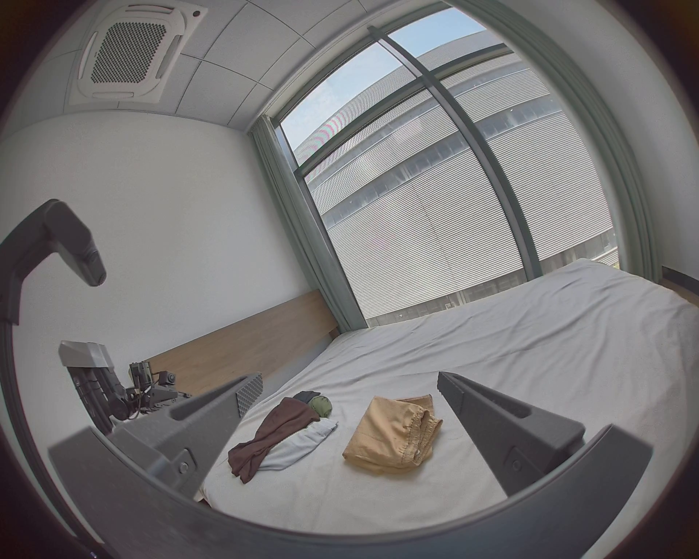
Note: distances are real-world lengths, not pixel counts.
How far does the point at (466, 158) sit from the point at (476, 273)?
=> 83 centimeters
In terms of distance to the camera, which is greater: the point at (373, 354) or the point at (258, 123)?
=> The point at (258, 123)
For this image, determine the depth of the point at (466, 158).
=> 106 centimeters
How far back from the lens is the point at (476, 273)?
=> 119 centimeters
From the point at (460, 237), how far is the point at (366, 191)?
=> 83 centimeters
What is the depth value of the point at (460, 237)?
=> 120 centimeters
